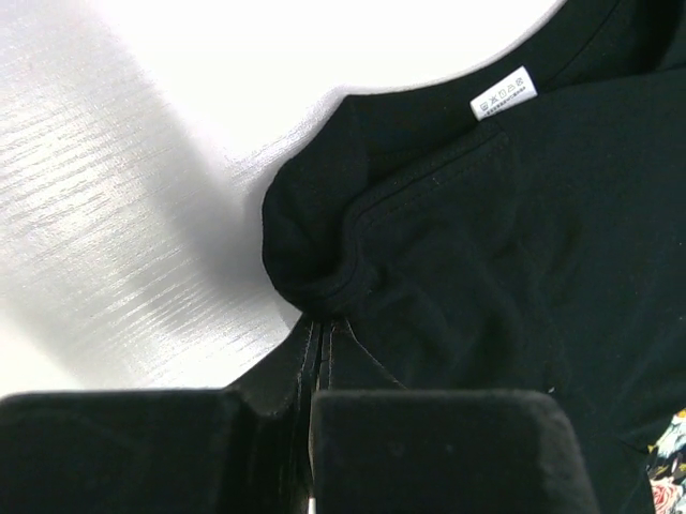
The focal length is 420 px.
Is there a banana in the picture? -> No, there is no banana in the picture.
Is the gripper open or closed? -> Closed, or nearly so
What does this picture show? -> A gripper is at a fold of dark fabric with a small white tag, lying on a pale surface with a bit of floral pattern at the lower right.
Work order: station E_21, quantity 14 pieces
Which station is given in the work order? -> The work order gives station E_21.
The white label at (504,93) width? -> 1.0 cm
